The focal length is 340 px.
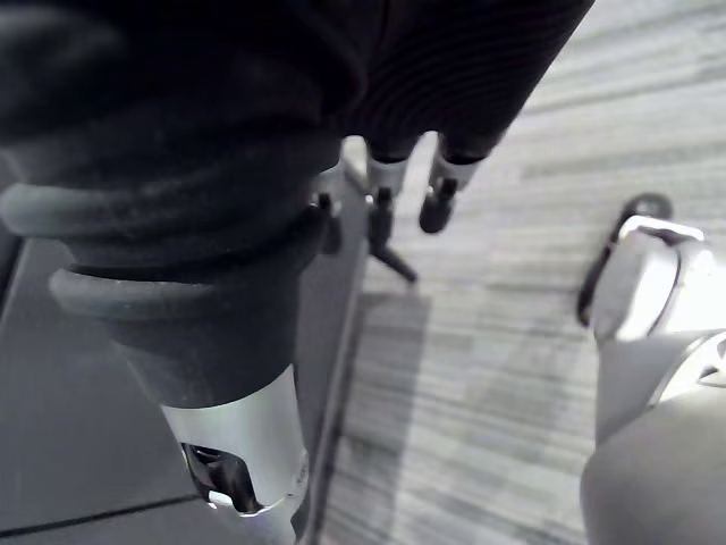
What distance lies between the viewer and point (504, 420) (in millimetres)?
553

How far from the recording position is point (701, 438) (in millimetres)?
126

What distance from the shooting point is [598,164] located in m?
0.552

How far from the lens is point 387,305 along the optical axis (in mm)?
707

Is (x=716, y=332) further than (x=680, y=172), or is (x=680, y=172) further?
(x=680, y=172)

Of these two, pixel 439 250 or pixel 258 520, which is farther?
pixel 439 250

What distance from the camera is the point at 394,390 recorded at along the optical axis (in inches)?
26.07

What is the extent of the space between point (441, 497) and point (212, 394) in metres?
0.641

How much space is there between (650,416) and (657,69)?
25.91 inches

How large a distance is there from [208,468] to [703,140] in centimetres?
72.5

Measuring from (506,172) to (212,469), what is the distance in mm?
686

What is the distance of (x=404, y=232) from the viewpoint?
722 millimetres

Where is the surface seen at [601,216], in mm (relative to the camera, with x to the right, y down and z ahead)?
(387, -111, 534)

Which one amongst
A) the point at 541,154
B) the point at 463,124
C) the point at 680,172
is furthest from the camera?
the point at 541,154

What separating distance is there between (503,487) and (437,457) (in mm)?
109

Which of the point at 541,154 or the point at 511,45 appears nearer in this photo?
the point at 511,45

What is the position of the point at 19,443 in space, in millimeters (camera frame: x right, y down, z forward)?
(-196, 92, 196)

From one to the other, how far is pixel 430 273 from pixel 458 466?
0.342 m

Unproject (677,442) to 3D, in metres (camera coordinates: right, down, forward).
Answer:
(0.127, 0.061, 0.132)

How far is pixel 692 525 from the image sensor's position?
0.345 ft

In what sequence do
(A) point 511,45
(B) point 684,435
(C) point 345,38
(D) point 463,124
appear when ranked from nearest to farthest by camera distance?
(C) point 345,38 < (A) point 511,45 < (D) point 463,124 < (B) point 684,435

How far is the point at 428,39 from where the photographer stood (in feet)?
0.226

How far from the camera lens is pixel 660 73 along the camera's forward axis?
1.745 ft
